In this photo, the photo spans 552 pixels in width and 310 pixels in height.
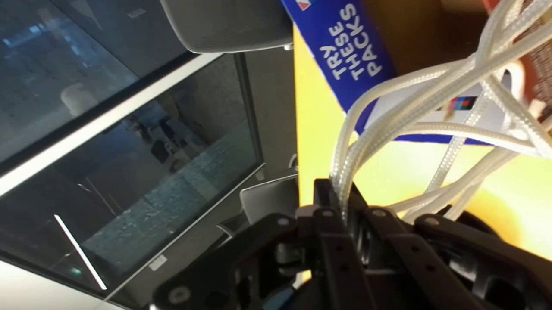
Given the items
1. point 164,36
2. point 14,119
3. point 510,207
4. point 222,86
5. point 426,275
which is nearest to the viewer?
point 426,275

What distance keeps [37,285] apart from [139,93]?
206.7cm

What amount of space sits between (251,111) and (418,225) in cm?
349.8

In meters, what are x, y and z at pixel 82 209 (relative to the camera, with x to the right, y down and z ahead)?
(-1.790, 0.488, 2.906)

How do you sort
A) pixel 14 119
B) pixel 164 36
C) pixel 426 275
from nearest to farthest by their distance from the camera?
pixel 426 275
pixel 14 119
pixel 164 36

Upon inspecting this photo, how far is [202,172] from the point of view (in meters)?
3.562

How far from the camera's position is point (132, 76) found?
8.387 feet

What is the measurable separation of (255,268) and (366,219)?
53 mm

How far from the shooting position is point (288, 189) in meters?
1.201

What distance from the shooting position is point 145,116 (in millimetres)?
2922

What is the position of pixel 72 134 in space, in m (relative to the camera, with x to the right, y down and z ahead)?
(-1.477, -0.162, 2.287)

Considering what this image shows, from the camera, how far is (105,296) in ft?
11.241

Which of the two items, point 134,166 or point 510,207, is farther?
point 134,166

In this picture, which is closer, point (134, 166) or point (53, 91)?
point (53, 91)

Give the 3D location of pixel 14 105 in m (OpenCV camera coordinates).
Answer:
(-1.801, -0.351, 2.168)

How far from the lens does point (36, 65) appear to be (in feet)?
7.284

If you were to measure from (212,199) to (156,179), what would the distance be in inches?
30.27

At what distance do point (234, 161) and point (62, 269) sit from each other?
1.991m

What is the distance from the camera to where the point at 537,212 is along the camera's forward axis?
38.4cm

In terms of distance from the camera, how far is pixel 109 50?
245.7 centimetres

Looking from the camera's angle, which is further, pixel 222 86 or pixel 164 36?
pixel 222 86

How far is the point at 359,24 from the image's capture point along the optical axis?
335 mm

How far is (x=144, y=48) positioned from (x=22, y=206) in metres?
1.639
